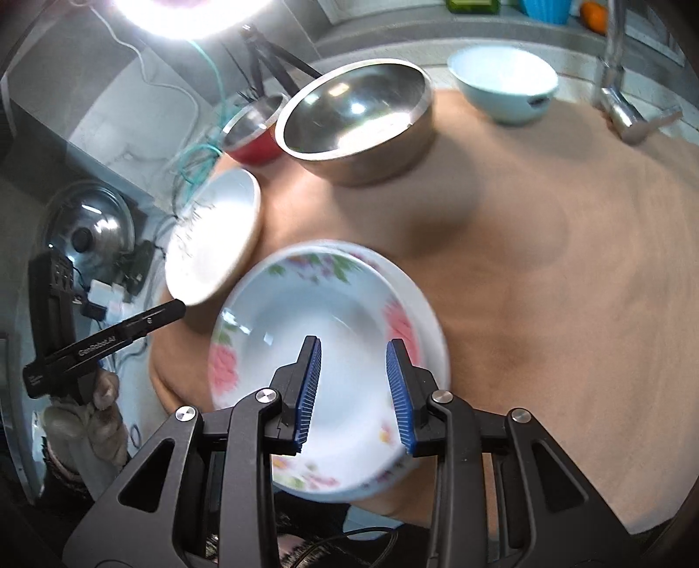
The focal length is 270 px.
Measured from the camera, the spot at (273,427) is 67 mm away.
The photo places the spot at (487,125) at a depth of 214 mm.
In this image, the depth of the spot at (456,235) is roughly 196 mm.
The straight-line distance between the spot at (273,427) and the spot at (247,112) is 402 mm.
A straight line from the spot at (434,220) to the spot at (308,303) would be 122 mm long.
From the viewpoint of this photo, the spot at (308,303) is 213 mm away.
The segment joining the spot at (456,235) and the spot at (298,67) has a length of 400 mm.
